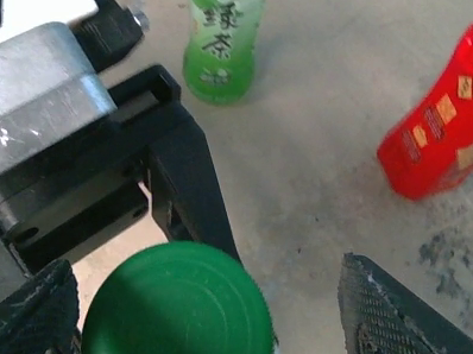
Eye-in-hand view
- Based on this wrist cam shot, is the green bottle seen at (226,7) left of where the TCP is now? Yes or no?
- no
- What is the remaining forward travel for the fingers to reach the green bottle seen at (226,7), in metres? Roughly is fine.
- 0.26 m from the fingertips.
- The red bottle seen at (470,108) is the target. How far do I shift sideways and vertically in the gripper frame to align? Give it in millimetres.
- To center the red bottle seen at (470,108) on the tool axis, the gripper moves 161 mm to the right and 51 mm down.
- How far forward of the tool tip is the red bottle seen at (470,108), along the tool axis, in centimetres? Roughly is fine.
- The red bottle seen at (470,108) is 19 cm ahead.
